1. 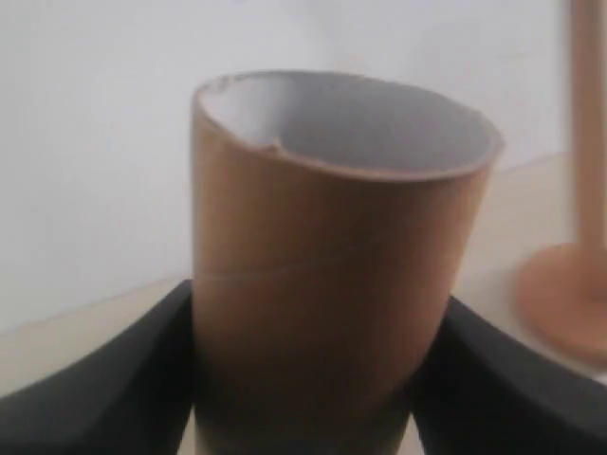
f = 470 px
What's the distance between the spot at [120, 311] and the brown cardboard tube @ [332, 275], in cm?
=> 62.0
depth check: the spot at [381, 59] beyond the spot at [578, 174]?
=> yep
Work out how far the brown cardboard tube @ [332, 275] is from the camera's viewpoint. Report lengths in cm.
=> 8.2
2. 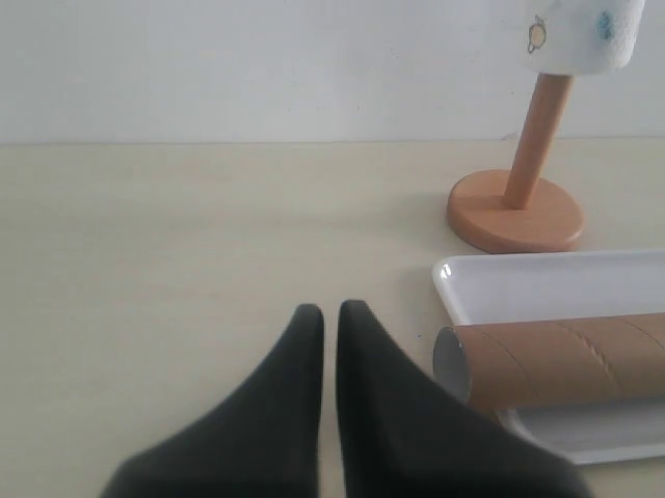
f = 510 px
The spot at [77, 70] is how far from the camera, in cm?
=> 59.2
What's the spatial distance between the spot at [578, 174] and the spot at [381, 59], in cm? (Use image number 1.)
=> 22.6
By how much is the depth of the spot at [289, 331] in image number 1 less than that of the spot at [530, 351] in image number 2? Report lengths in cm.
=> 21.0
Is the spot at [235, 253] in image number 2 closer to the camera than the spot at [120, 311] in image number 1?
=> yep
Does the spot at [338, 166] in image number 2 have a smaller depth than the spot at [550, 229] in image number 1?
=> nope
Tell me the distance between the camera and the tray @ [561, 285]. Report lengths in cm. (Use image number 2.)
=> 44.1
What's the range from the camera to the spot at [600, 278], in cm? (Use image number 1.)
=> 39.9
